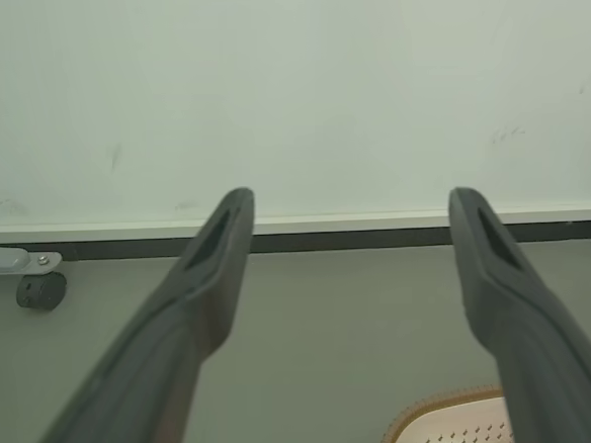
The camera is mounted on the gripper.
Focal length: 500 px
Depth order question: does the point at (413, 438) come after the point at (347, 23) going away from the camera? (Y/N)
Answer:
N
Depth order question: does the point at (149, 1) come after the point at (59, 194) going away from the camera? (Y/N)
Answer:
N
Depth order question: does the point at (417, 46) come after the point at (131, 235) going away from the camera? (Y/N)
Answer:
N
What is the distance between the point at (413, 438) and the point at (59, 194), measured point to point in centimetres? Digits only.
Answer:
60.2
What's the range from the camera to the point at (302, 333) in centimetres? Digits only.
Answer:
70.3
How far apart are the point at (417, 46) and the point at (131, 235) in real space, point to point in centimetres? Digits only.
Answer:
51.2
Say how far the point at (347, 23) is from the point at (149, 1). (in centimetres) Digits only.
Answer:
24.3
